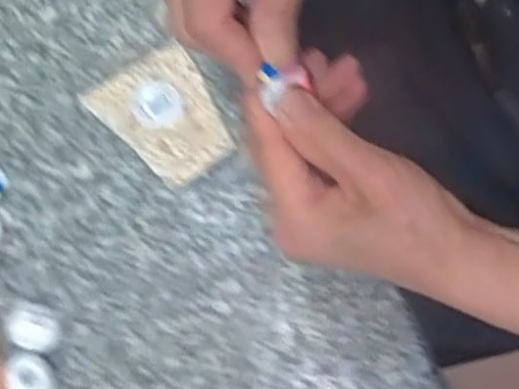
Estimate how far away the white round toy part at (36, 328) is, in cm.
34.1
